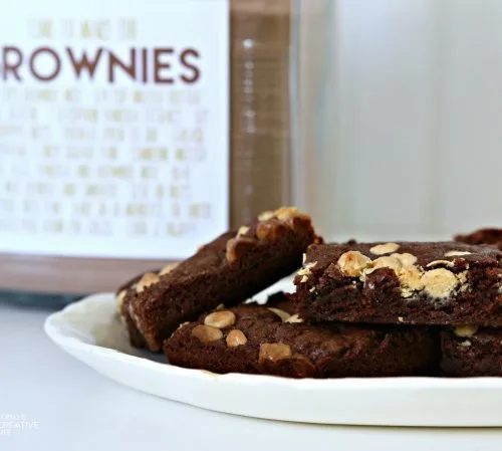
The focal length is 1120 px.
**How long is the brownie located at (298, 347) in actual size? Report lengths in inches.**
~2.6 in

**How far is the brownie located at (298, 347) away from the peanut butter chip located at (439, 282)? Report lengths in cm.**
~3.6 cm

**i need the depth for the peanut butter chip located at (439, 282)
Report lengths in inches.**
~10.4 in

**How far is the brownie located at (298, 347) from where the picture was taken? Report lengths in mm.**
~264 mm

